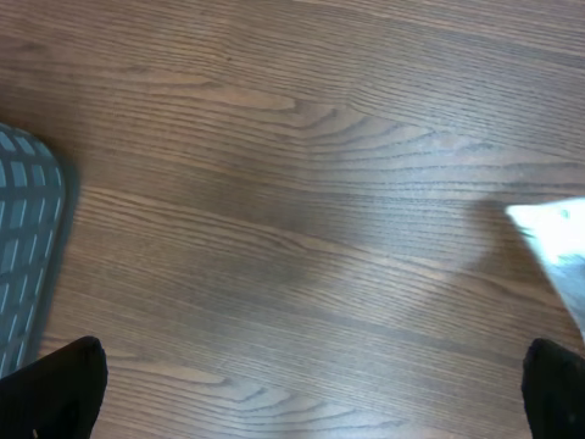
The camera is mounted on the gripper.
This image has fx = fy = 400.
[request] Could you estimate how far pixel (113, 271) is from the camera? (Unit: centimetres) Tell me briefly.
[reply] That's 41.2 cm.
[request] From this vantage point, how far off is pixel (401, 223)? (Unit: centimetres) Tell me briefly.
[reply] I'd estimate 37.3 cm.
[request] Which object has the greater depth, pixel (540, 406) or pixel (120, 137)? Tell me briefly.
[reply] The more distant is pixel (120, 137).
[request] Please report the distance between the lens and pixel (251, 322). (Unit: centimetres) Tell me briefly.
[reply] It's about 40.0 cm away.
